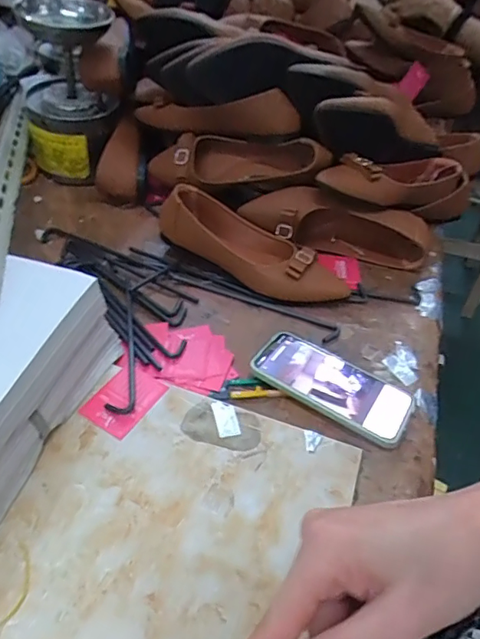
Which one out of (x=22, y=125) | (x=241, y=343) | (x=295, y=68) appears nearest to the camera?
(x=241, y=343)

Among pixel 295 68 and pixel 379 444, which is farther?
pixel 295 68

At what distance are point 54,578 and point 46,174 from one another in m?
0.596

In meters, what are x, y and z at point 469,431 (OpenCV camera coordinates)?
(0.767, 0.375, 1.670)

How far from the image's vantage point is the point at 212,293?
2.048ft

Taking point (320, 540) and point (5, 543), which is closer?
point (320, 540)

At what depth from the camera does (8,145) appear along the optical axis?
2.158 ft

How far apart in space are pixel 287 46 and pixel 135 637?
26.18 inches

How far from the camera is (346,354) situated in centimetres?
56.5

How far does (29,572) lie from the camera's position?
1.254 ft

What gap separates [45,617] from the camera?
363mm

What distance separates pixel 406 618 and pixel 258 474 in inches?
9.74

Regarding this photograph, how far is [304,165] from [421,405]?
354 mm

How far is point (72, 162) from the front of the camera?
2.433 ft

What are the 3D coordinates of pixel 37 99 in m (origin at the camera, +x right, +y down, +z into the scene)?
(-0.288, -0.312, 0.711)

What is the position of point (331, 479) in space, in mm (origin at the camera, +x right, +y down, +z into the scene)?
(83, 145, 455)

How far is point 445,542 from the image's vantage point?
229 mm

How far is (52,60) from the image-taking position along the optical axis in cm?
80.6

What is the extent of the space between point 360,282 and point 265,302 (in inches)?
5.91

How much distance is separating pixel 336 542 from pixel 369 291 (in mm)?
483

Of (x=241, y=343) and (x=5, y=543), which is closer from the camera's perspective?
(x=5, y=543)

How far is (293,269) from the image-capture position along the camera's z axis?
60.4 centimetres

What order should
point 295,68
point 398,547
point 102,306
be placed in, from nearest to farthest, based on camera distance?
1. point 398,547
2. point 102,306
3. point 295,68
